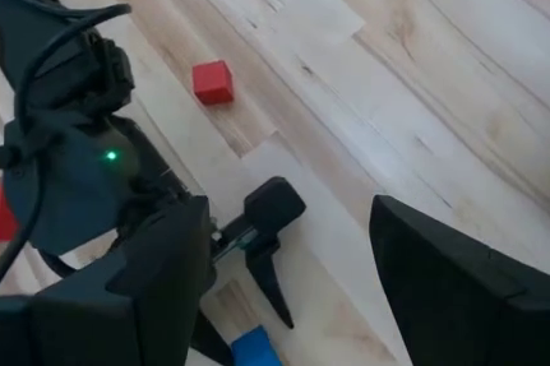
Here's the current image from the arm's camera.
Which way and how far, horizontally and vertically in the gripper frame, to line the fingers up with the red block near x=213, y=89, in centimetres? Left 4.7 centimetres, down 3.0 centimetres.
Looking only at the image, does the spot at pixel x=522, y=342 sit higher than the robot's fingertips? No.
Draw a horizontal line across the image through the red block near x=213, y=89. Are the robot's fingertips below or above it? Below.
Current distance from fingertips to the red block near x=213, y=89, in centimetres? 27.9 centimetres.
